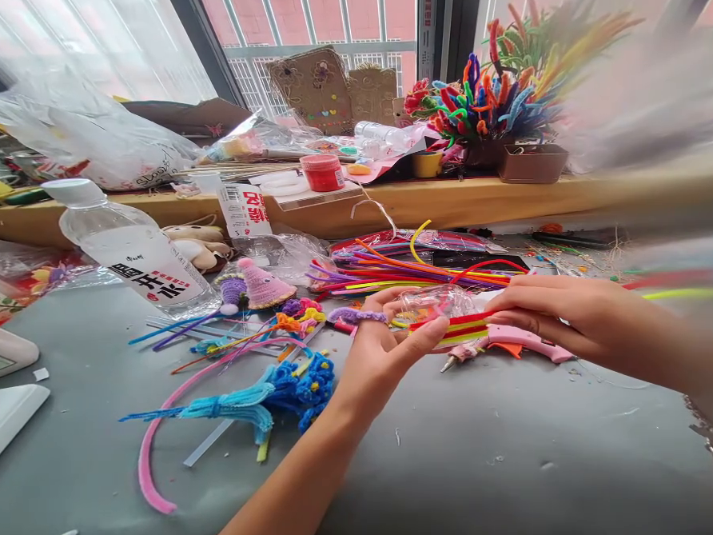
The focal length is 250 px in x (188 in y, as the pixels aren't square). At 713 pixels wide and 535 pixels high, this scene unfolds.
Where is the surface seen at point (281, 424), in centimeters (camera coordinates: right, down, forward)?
(-6.5, 19.1, 24.4)

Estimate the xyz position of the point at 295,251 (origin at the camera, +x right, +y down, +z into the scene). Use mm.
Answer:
(-87, -32, 411)

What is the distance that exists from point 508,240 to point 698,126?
1.521 feet

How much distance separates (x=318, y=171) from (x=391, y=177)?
0.180 meters

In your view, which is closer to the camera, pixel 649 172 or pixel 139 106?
pixel 649 172

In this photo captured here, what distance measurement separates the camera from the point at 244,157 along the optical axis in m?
0.597

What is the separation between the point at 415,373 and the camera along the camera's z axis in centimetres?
25.9

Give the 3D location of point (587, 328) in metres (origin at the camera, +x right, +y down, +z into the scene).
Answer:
(0.115, 0.041, 0.107)

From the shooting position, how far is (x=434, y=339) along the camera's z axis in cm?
14.8

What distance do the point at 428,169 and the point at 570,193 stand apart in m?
0.277

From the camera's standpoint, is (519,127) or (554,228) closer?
(519,127)

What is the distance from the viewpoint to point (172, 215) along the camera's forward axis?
1.745 feet

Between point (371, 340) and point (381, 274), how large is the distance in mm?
205

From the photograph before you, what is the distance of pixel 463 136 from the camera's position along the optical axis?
448mm

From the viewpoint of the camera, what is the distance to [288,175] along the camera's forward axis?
1.540 feet

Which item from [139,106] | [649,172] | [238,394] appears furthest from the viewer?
[139,106]

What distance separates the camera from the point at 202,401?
0.235m

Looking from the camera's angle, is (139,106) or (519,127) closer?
(519,127)

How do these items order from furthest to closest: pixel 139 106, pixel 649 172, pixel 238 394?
pixel 139 106 > pixel 649 172 > pixel 238 394

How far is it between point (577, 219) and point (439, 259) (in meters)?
0.359

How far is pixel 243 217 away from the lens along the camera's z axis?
0.433 m

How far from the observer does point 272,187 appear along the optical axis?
1.462ft

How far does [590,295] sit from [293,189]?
17.07 inches
